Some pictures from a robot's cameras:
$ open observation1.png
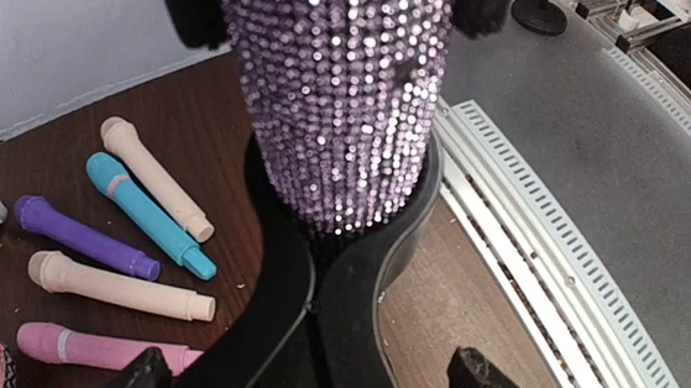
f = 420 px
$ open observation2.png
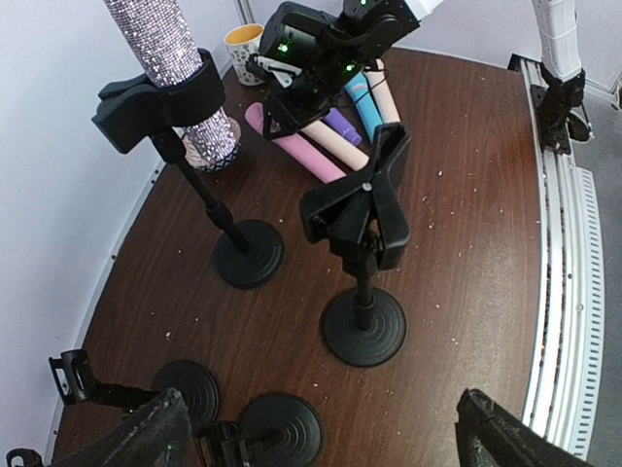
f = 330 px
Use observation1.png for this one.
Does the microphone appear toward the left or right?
left
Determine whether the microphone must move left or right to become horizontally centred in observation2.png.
right
